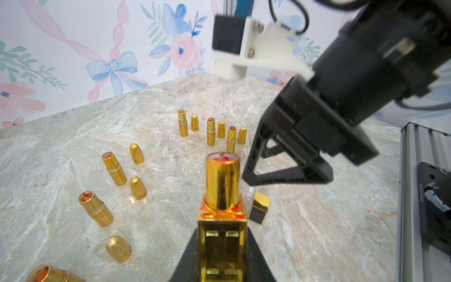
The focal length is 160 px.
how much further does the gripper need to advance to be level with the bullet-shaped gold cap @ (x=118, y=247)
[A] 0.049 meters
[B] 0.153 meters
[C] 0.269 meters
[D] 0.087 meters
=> A
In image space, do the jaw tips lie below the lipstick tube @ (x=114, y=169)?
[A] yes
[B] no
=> A
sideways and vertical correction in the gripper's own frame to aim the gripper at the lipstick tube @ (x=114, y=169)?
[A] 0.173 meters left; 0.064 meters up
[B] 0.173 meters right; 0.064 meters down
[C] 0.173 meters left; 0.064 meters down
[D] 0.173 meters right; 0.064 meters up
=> C
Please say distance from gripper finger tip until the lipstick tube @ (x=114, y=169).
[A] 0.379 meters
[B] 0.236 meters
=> B
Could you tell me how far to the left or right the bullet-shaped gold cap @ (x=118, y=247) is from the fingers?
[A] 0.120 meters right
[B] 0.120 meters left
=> B
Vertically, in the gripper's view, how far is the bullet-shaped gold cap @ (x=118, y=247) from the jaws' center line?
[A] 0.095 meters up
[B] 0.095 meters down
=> B
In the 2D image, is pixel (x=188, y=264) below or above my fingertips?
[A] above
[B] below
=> B
